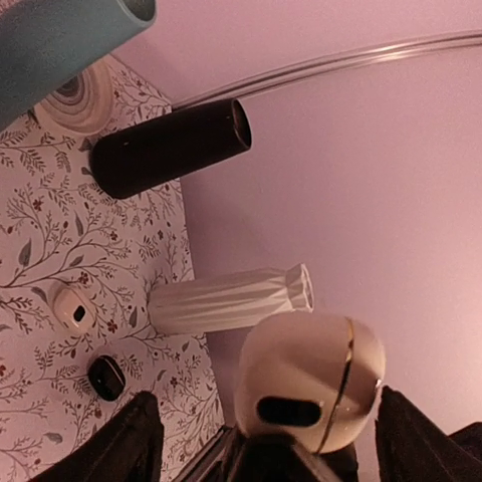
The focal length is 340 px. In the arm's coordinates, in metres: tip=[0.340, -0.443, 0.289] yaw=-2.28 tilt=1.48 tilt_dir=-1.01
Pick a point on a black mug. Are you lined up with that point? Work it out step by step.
Black mug: pixel (143, 156)
Spot straight below the gripper: (269, 409)
Offset right in the picture ≈ 0.052 m (measured parallel to the ground, though from here the point appears left of the landing spot)
Offset up in the picture ≈ 0.334 m
Picture right, in the arm's axes = (cos(yaw), sin(yaw)) = (cos(-2.28), sin(-2.28)) = (-0.651, -0.759)
Picture up, in the arm's axes = (-sin(yaw), cos(yaw)) = (0.759, -0.651)
Move = offset right × picture right + offset up × picture up = 0.052 × (-0.651, -0.759) + 0.334 × (0.759, -0.651) = (0.220, -0.257) m
New position = tip + move = (0.340, -0.443) + (0.220, -0.257) = (0.560, -0.700) m
Length of the move = √(0.220² + (-0.257)²) = 0.338 m
Lined up (within 0.02 m)? 0.338 ≥ 0.02, so no
